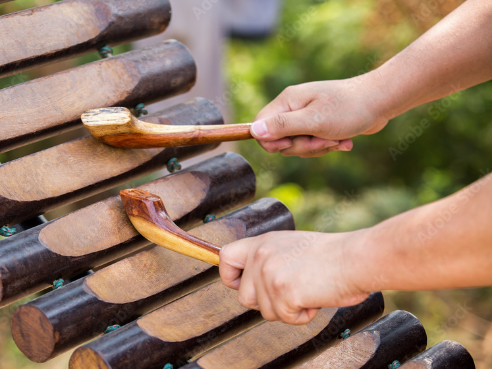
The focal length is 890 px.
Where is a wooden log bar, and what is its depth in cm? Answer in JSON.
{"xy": [11, 116], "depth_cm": 77.1}
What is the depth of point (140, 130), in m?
0.780
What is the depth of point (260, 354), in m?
0.732
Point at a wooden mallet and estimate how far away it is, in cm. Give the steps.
Location: (154, 133)
Opposite edges: (83, 124), (251, 137)
Span in the image = sqrt((251 - 83)^2 + (137 - 124)^2) = 169 px
Real span: about 15.0 cm
Depth = focal length * real span / span in the image = 890 * 15.0 / 169 = 79.0 cm
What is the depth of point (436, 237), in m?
0.602
